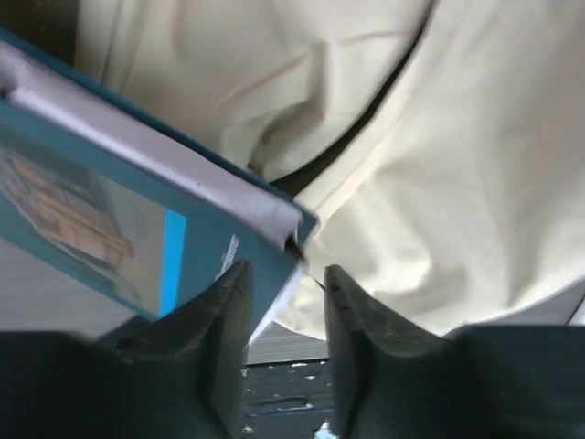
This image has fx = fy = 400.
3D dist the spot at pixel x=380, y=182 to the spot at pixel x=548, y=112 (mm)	106
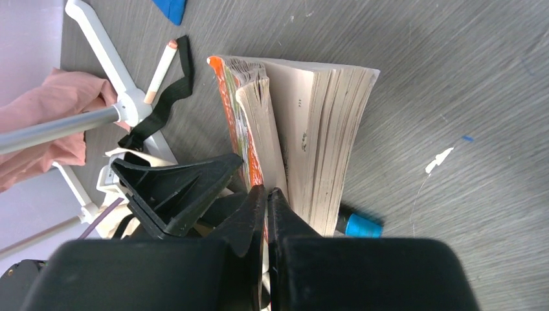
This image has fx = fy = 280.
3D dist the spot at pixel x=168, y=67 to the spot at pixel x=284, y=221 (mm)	352
